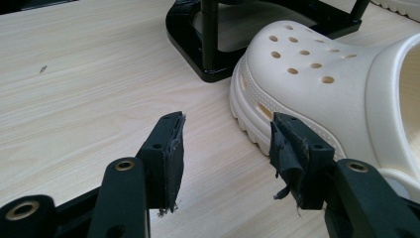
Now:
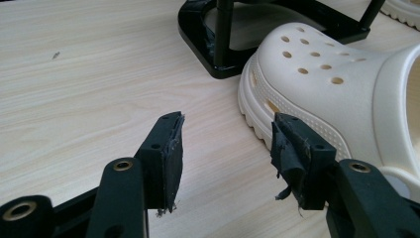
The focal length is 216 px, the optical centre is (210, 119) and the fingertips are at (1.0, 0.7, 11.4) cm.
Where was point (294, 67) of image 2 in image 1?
[284, 68]
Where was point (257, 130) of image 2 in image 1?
[250, 134]
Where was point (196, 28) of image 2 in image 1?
[185, 31]
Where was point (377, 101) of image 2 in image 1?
[370, 100]
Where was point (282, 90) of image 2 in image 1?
[273, 92]
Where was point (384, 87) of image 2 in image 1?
[376, 85]
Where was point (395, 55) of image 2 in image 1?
[385, 50]
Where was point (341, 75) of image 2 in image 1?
[331, 74]
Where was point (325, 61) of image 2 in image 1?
[315, 60]
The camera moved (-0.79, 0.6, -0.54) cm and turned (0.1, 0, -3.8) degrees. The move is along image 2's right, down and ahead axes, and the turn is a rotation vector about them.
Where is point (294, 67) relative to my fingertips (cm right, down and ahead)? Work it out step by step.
Match in image 1: (284, 68)
Lens distortion: small
With the camera's turn undone = (284, 68) rotated by (-0.1, 0, 3.8) degrees = (287, 73)
Disparity in x = 287 - 294 = -7 px, too small to triangulate
Depth by eye ≈ 17.5 cm
Right of the camera = (x - centre x) · depth / focal length = (294 - 210) · 17.5 / 216 = 6.8 cm
Down from the camera = (y - centre y) · depth / focal length = (67 - 119) · 17.5 / 216 = -4.2 cm
From the fingertips = (right, down, depth) - fingertips = (6.8, -4.2, 17.5) - (1.0, 0.7, 11.4) = (5.8, -4.9, 6.1) cm
Between the fingers? no
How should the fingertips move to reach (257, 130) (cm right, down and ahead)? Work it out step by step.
Match in image 1: (250, 134)
Lens distortion: small
With the camera's turn undone = (250, 134) rotated by (-0.1, 0, 3.8) degrees = (249, 137)
Disparity in x = 249 - 257 = -8 px, too small to triangulate
Depth by eye ≈ 19.7 cm
Right of the camera = (x - centre x) · depth / focal length = (257 - 210) · 19.7 / 216 = 4.3 cm
Down from the camera = (y - centre y) · depth / focal length = (130 - 119) · 19.7 / 216 = 1.0 cm
From the fingertips = (right, down, depth) - fingertips = (4.3, 1.0, 19.7) - (1.0, 0.7, 11.4) = (3.3, 0.3, 8.3) cm
Between the fingers? no
